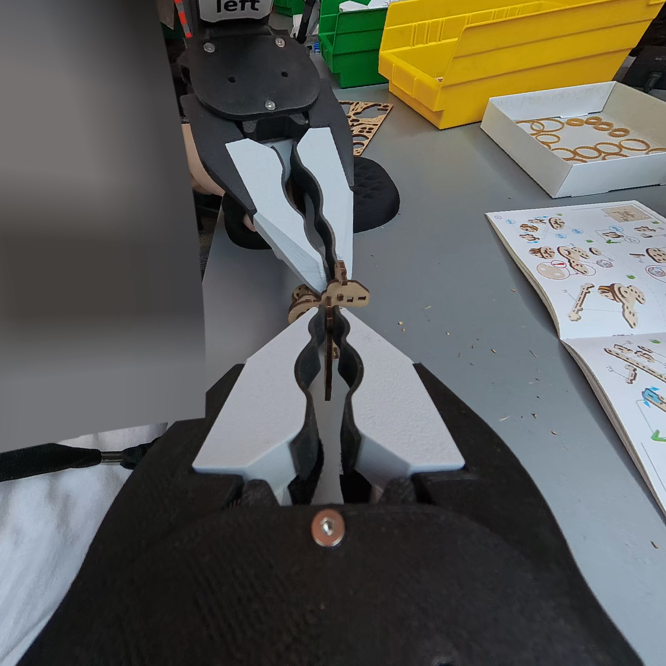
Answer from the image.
Query: closer to camera: the point at column 481, row 329 or the point at column 593, row 172?
Result: The point at column 481, row 329.
Query: depth of the point at column 651, row 89
Result: ~16.5 inches.
Query: Estimate how far from the lens the point at column 608, row 389 is.
Result: ~6.5 inches.
